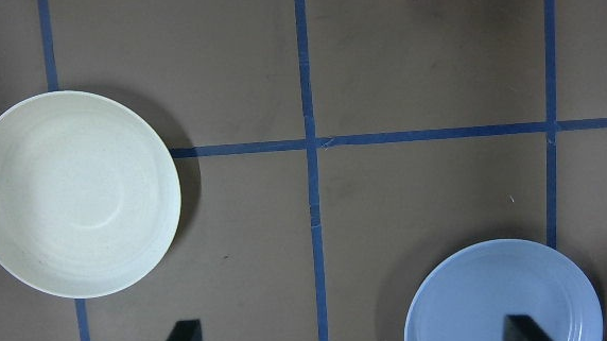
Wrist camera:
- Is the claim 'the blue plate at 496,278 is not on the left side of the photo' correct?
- yes
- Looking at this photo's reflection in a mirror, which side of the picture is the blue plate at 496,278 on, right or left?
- left
